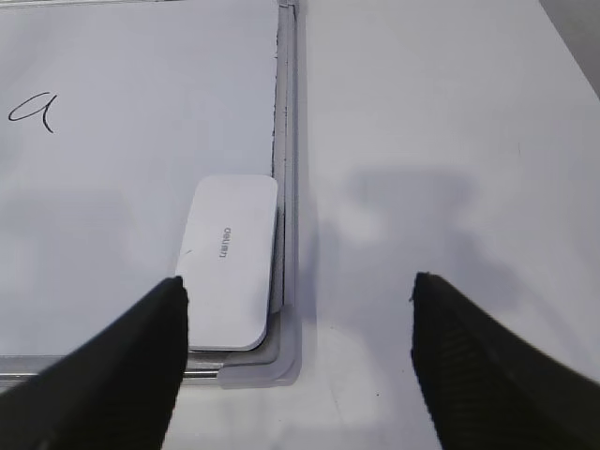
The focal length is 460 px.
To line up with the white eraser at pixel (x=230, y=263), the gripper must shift left.
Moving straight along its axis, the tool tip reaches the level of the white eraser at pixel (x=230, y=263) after 16 centimeters.
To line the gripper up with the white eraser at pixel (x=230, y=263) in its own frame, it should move 4 centimeters left and 9 centimeters down.
